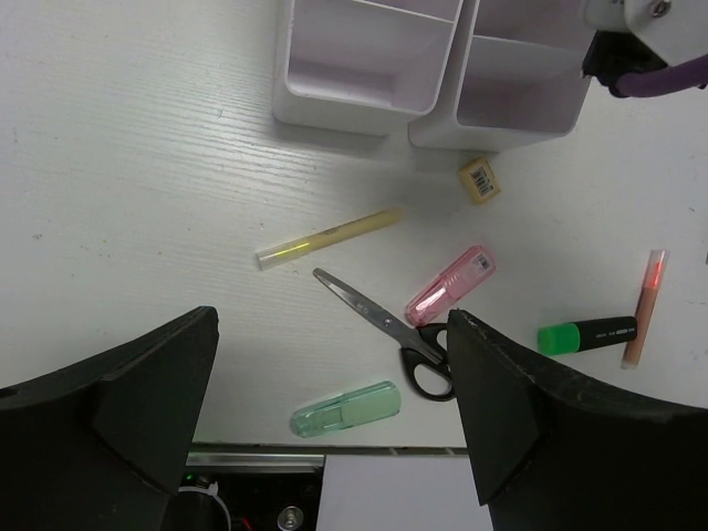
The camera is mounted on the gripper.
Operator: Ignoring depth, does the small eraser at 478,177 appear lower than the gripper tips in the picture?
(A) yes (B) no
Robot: (B) no
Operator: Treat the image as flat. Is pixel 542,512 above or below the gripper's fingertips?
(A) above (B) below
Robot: (B) below
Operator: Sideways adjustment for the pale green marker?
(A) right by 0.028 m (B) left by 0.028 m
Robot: (A) right by 0.028 m
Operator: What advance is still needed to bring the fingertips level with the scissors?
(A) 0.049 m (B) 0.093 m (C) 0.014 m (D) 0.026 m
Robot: (B) 0.093 m
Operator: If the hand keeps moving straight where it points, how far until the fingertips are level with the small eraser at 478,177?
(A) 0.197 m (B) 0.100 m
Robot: (A) 0.197 m
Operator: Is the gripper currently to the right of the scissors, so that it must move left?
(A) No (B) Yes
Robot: (A) No
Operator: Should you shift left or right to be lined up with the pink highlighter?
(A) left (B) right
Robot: (B) right
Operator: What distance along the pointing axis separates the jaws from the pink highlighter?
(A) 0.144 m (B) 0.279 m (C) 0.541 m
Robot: (A) 0.144 m
